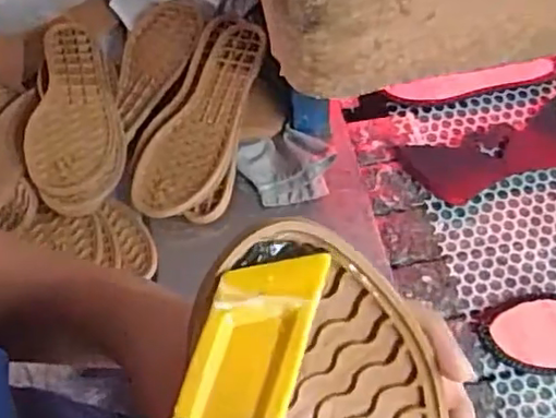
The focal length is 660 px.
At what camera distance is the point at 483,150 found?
765 mm

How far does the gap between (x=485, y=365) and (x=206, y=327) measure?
0.509 meters

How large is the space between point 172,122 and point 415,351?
52.1 centimetres

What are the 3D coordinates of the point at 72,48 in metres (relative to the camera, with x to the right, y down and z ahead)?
(-0.239, -0.186, 0.764)

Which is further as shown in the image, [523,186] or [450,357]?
[523,186]

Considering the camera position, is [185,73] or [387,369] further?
[185,73]

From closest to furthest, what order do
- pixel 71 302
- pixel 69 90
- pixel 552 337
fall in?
pixel 71 302 < pixel 552 337 < pixel 69 90

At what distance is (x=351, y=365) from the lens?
0.252m

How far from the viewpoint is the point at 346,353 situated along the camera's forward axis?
25.0cm

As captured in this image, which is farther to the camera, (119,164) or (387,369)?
(119,164)

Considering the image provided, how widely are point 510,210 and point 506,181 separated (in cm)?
3.5

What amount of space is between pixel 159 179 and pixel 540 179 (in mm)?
423

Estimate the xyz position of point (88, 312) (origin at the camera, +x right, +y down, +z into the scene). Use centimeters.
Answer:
(-8.6, 4.7, 30.0)

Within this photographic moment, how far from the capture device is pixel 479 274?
697 mm

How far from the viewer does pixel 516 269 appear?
700 millimetres

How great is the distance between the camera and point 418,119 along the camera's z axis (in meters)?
0.789

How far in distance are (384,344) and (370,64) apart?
1.371 ft

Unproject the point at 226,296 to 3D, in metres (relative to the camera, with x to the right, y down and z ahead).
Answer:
(-0.017, 0.028, 0.215)

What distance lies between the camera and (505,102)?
2.598ft

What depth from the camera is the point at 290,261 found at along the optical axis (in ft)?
0.734

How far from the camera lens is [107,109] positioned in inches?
28.16

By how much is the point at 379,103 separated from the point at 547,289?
0.289 metres

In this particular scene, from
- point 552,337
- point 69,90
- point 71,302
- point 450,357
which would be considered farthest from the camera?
point 69,90
